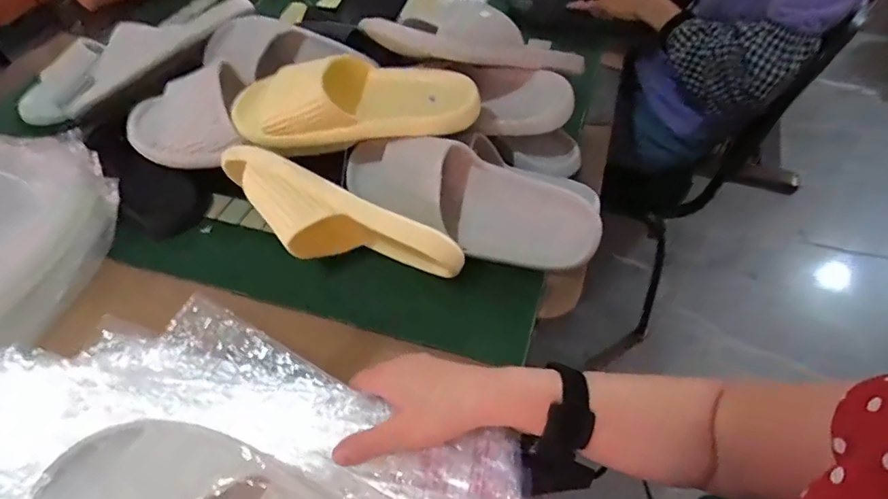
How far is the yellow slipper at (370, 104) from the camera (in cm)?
55.5
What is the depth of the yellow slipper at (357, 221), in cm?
52.0
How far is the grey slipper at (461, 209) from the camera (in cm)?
56.3
